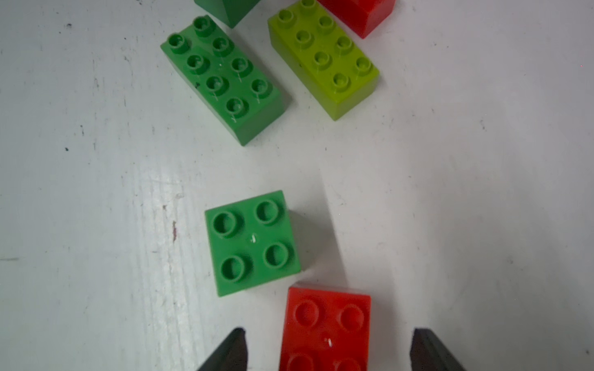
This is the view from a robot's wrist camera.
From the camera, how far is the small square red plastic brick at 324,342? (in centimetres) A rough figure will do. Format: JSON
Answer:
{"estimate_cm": 11}
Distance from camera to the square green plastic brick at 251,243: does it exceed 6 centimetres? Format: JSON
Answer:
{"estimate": true}
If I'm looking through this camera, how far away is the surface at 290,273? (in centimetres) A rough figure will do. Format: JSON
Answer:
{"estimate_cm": 11}
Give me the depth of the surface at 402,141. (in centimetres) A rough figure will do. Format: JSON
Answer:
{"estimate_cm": 16}
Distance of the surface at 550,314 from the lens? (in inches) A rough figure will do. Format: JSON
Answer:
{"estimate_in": 5}
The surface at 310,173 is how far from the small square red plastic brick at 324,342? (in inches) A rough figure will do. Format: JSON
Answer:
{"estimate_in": 3}
